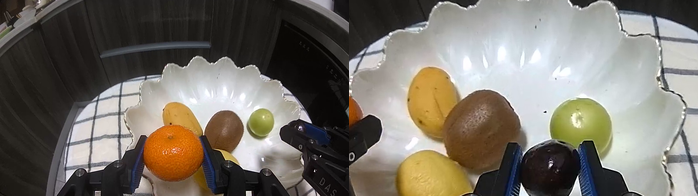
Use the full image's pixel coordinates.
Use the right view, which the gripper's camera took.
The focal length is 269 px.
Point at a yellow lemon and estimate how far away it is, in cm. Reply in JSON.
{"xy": [432, 182], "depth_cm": 15.5}
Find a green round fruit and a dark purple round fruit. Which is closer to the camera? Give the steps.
Green round fruit: pixel (581, 123), depth ≈ 18.8 cm
Dark purple round fruit: pixel (550, 173), depth ≈ 10.1 cm
Comparison: 10.1 < 18.8
Closer to the camera: dark purple round fruit
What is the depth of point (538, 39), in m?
0.288
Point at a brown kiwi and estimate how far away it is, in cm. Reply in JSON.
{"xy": [482, 129], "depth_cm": 18.8}
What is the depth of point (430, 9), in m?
0.789
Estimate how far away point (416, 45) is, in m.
0.264
